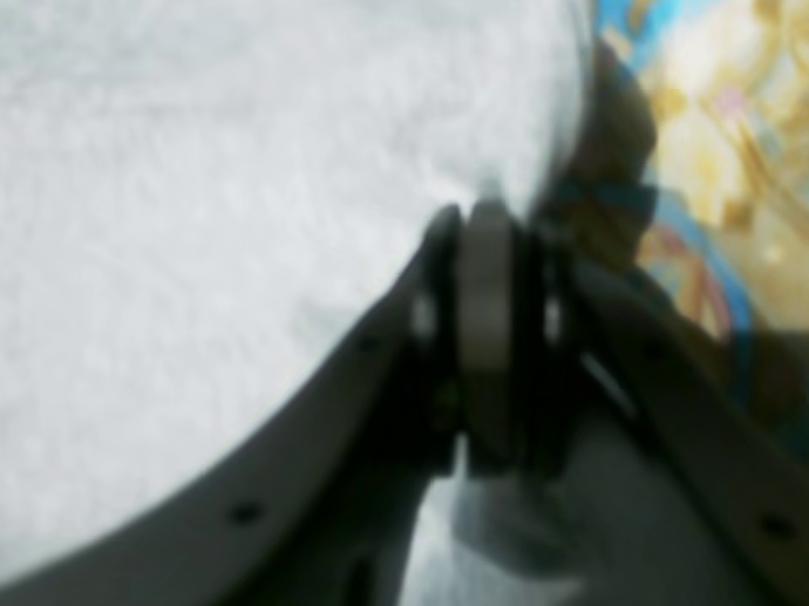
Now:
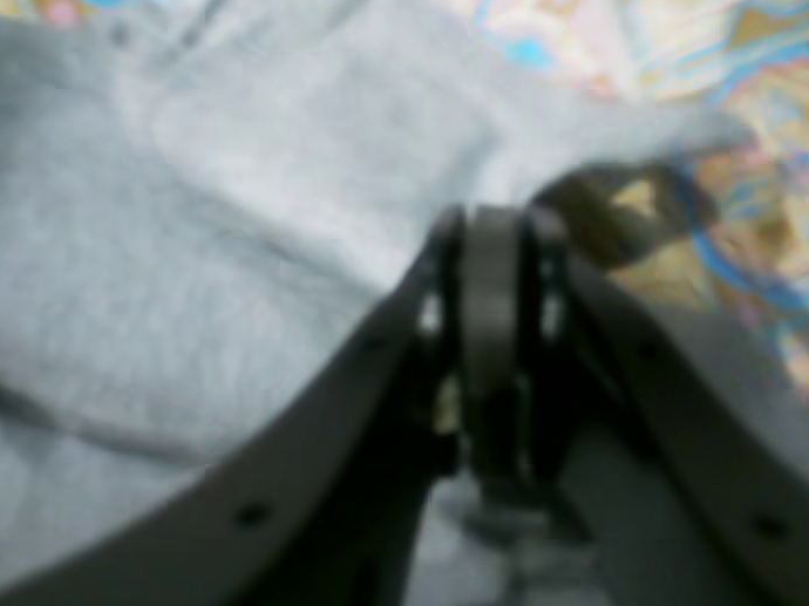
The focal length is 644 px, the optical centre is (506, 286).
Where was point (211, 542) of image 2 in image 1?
on the gripper
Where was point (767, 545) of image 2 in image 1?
on the gripper
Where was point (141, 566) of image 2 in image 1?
on the gripper
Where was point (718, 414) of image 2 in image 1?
on the gripper
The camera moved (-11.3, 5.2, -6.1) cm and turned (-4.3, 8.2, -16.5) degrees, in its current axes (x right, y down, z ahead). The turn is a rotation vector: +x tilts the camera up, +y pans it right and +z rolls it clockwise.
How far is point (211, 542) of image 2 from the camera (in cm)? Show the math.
In image 1: it moves with the camera, so can't triangulate
Estimated depth ≈ 5.4 cm
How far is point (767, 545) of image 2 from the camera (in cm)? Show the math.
In image 1: it moves with the camera, so can't triangulate
Estimated depth ≈ 5.4 cm
